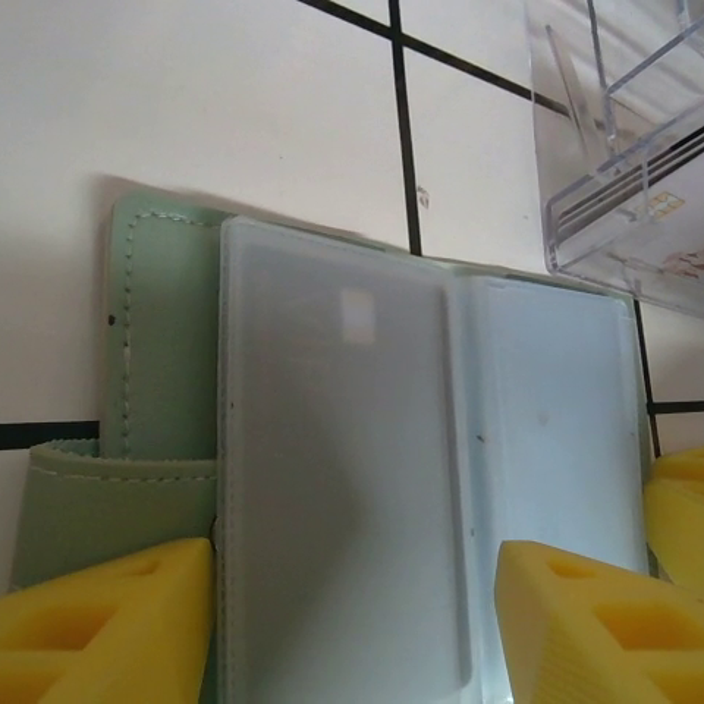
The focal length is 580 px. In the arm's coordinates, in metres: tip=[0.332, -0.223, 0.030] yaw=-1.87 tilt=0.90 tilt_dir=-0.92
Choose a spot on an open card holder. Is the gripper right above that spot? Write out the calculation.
Open card holder: at (321, 440)
Spot straight below the gripper: (324, 561)
Gap right in the image ~ -0.001 m
Gap up in the image ~ 0.021 m
Image right, in the arm's axes = (cos(yaw), sin(yaw)) = (cos(-1.87), sin(-1.87)) = (-0.295, -0.956)
Image up, in the arm's axes = (-sin(yaw), cos(yaw)) = (0.956, -0.295)
Move = gap right * image right + gap up * image up = -0.001 * (-0.295, -0.956) + 0.021 * (0.956, -0.295) = (0.020, -0.005) m
New position = tip + move = (0.332, -0.223) + (0.020, -0.005) = (0.352, -0.228) m
Length of the move = sqrt(0.020**2 + (-0.005)**2) = 0.021 m
Lined up (within 0.02 m)? 0.021 >= 0.02, so no
